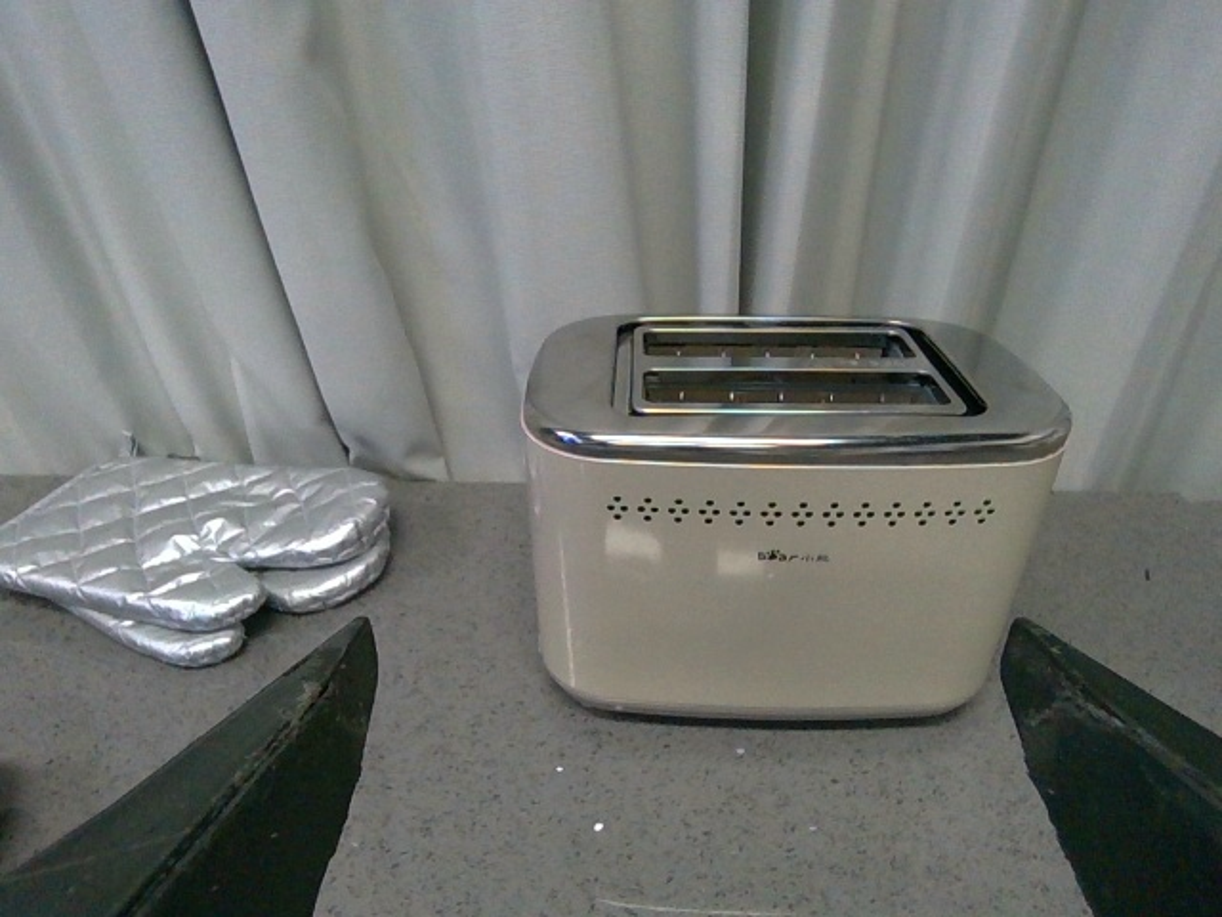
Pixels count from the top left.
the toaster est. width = 236 millimeters
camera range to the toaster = 330 millimeters
